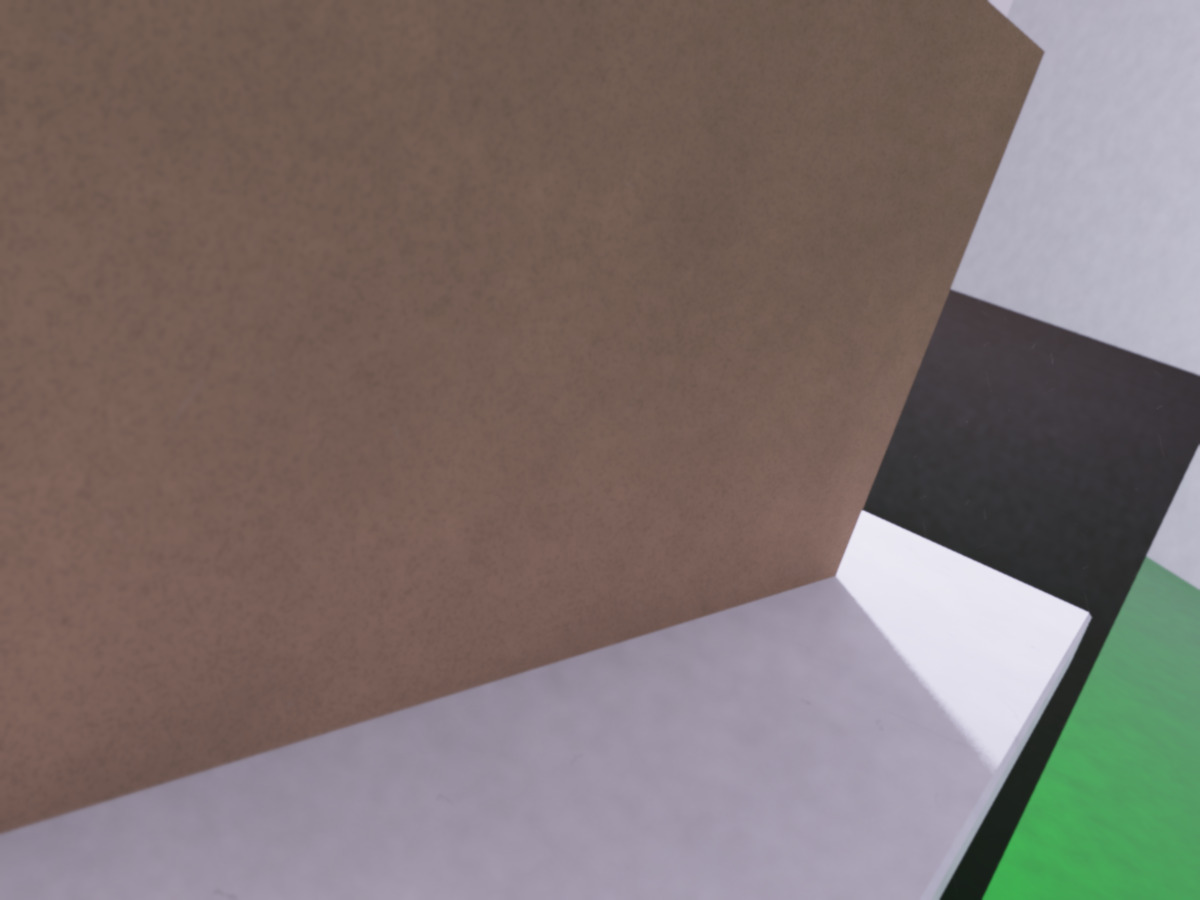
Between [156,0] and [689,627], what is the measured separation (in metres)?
0.268

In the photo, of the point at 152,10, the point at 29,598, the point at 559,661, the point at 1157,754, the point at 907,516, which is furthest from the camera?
the point at 1157,754

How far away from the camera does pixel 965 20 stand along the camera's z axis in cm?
36.1

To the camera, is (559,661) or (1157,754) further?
(1157,754)

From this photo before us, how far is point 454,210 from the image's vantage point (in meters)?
0.222

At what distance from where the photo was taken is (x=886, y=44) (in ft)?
1.075

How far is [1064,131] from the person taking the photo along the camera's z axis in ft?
14.881

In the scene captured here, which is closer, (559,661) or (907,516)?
(559,661)

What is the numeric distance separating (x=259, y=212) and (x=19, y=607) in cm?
7.5

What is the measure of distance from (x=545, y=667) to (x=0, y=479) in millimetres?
177

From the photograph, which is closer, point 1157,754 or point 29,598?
point 29,598

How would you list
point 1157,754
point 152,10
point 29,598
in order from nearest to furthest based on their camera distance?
point 152,10
point 29,598
point 1157,754

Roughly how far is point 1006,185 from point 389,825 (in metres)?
5.057

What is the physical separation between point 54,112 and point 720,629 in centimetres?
27.9

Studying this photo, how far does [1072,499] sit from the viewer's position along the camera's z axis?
755mm

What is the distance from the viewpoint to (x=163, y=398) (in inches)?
7.42

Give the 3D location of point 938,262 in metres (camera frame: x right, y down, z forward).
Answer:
(0.127, -0.070, 0.426)

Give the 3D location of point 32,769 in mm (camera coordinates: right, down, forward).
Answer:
(-99, 56, 199)

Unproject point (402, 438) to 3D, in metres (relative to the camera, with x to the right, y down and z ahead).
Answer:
(-0.041, -0.002, 0.237)

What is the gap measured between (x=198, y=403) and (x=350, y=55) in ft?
0.210

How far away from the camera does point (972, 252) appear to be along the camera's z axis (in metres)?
4.942

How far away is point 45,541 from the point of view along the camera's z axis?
182mm

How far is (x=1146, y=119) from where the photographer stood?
412.1cm
